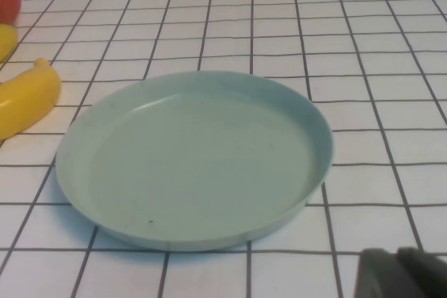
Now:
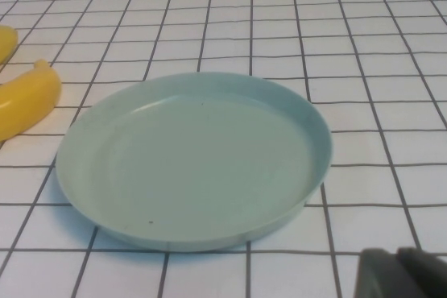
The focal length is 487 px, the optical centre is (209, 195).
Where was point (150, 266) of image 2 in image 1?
[150, 266]
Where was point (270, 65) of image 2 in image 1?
[270, 64]
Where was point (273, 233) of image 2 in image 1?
[274, 233]
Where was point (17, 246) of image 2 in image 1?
[17, 246]
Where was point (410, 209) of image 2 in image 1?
[411, 208]
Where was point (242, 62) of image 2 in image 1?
[242, 61]
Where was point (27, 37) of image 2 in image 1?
[27, 35]
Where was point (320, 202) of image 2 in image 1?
[321, 202]
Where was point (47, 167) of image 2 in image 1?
[47, 167]
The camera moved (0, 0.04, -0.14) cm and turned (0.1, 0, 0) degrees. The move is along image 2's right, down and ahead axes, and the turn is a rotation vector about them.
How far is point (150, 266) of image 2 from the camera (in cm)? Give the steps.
Same point in image 1: (150, 266)
Lens distortion: small
Corrected for the turn = (150, 266) rotated by (-0.1, 0, 0) degrees = (150, 267)
Parallax in y = 267 - 266 = 1 px, too small to triangulate
Estimated depth ~ 30.3 cm
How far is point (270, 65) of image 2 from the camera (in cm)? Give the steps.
Same point in image 1: (270, 64)
Lens distortion: small
Corrected for the turn = (270, 64) rotated by (-0.1, 0, 0) degrees = (270, 65)
Parallax in x = 270 - 270 = 0 px, too small to triangulate
Estimated depth ~ 48.2 cm
